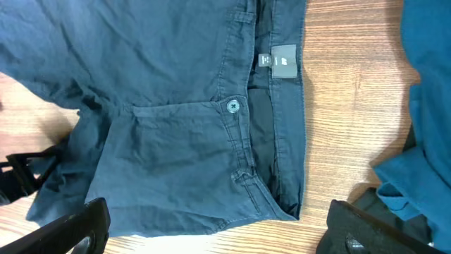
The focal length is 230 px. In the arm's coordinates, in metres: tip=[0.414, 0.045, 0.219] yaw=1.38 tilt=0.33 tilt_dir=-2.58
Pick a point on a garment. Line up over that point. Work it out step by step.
Garment: pixel (185, 145)
Going straight down, the gripper lands at: (262, 121)
Error right in the picture ≈ -0.109 m
Error up in the picture ≈ -0.039 m
Picture right, in the arm's axes = (cos(yaw), sin(yaw)) = (cos(1.38), sin(1.38)) = (0.190, 0.982)
Picture up, in the arm's axes = (-sin(yaw), cos(yaw)) = (-0.982, 0.190)
Move = error right × picture right + error up × picture up = -0.109 × (0.190, 0.982) + (-0.039) × (-0.982, 0.190) = (0.018, -0.114) m
New position = tip + move = (0.414, 0.045) + (0.018, -0.114) = (0.432, -0.069) m
Length of the move = √(0.018² + (-0.114)²) = 0.115 m
Lined up before the move (within 0.02 m)? 0.115 ≥ 0.02, so no
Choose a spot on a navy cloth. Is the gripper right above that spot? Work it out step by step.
Navy cloth: pixel (414, 191)
Going straight down, the gripper lands at: (262, 121)
Error right in the picture ≈ 0.171 m
Error up in the picture ≈ -0.065 m
Picture right, in the arm's axes = (cos(yaw), sin(yaw)) = (cos(1.38), sin(1.38)) = (0.190, 0.982)
Picture up, in the arm's axes = (-sin(yaw), cos(yaw)) = (-0.982, 0.190)
Move = error right × picture right + error up × picture up = 0.171 × (0.190, 0.982) + (-0.065) × (-0.982, 0.190) = (0.096, 0.156) m
New position = tip + move = (0.414, 0.045) + (0.096, 0.156) = (0.510, 0.201) m
Length of the move = √(0.096² + 0.156²) = 0.183 m
Lined up (within 0.02 m)? 0.183 ≥ 0.02, so no
